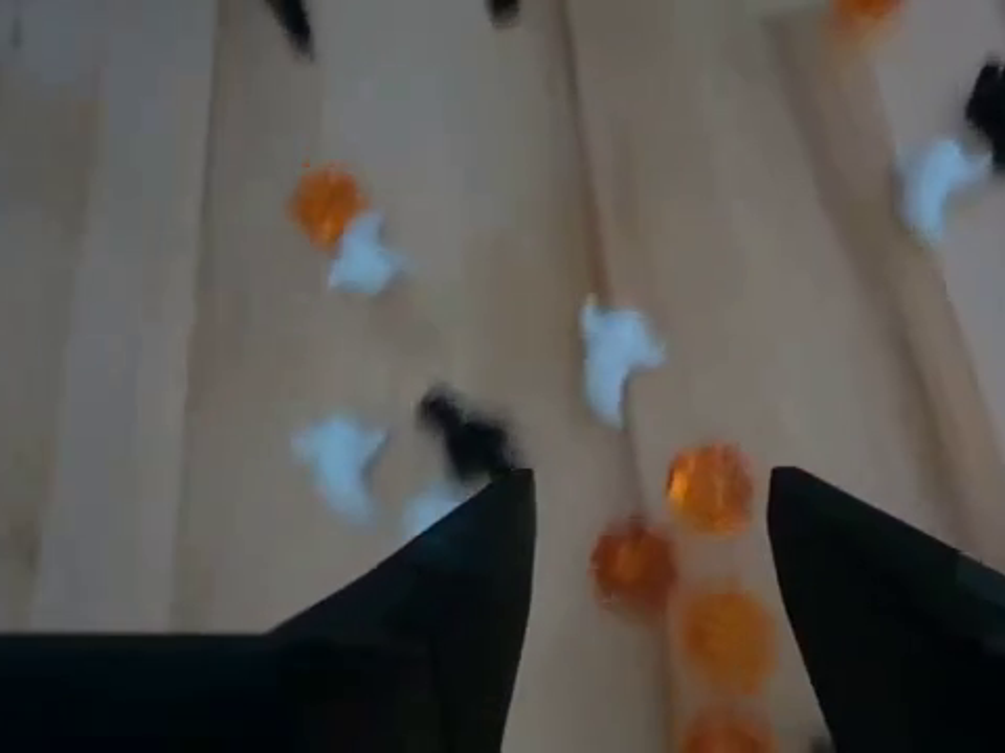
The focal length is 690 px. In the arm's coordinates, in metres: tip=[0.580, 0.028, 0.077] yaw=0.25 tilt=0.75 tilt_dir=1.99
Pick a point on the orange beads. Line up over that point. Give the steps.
Orange beads: pixel (708, 486)
Going straight down, the gripper lands at: (666, 551)
Gap right in the image ≈ 0.012 m
Gap up in the image ≈ 0.015 m
Image right, in the arm's axes = (cos(yaw), sin(yaw)) = (cos(0.25), sin(0.25)) = (0.969, 0.247)
Image up, in the arm's axes = (-sin(yaw), cos(yaw)) = (-0.247, 0.969)
Move = gap right * image right + gap up * image up = 0.012 * (0.969, 0.247) + 0.015 * (-0.247, 0.969) = (0.008, 0.017) m
New position = tip + move = (0.580, 0.028) + (0.008, 0.017) = (0.588, 0.045) m
Length of the move = sqrt(0.008^2 + 0.017^2) = 0.019 m
Lined up already (within 0.02 m)? 0.019 < 0.02, so yes
